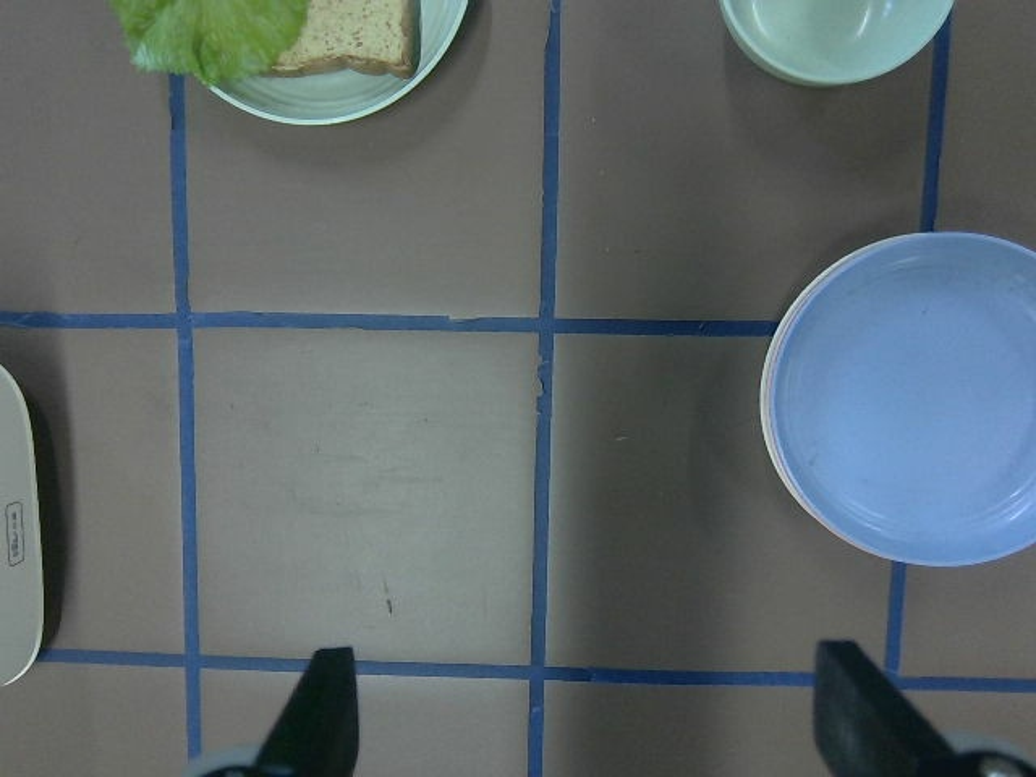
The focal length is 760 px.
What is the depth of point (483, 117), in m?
0.479
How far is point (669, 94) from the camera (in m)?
0.474
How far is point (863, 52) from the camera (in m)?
0.455
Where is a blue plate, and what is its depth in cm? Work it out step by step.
Position in the image: (908, 397)
Endpoints: (897, 237), (897, 560)
Size in pixels = 560 - 237 = 323 px
True size ~ 20.5 cm
Depth = focal length * true size / size in pixels = 760 * 20.5 / 323 = 48.2 cm
